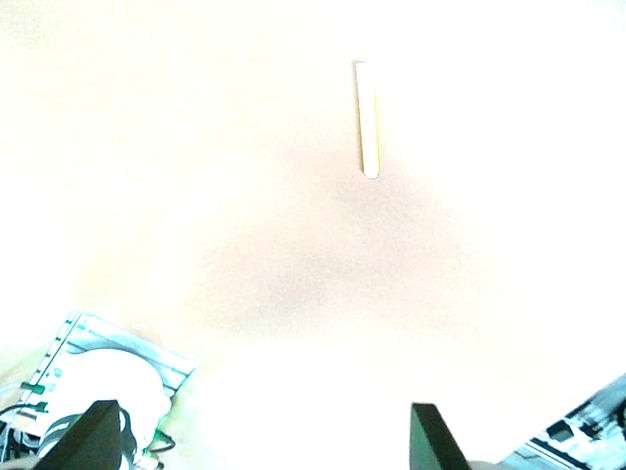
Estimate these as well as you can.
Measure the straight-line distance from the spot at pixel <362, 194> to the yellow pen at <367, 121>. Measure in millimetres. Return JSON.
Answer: {"estimate_mm": 95}
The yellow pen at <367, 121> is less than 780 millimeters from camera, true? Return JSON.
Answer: {"estimate": true}
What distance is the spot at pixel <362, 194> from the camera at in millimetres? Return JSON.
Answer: {"estimate_mm": 610}
